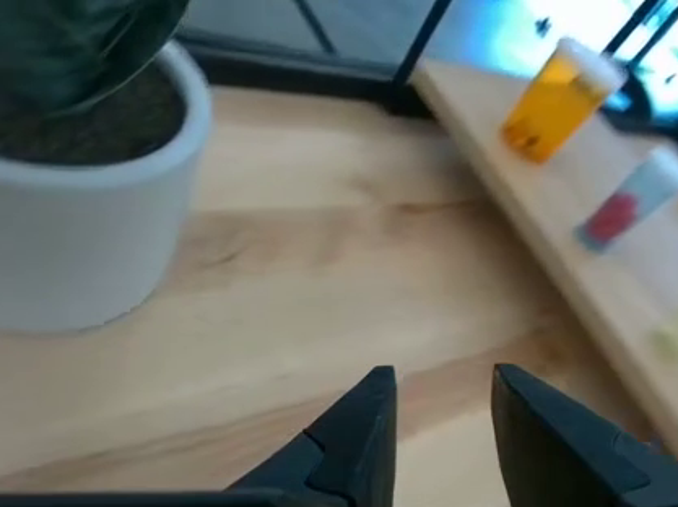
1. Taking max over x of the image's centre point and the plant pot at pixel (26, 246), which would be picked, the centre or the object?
the centre
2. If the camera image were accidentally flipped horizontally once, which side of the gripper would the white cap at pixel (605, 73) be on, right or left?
left
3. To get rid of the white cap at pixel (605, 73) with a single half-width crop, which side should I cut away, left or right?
right
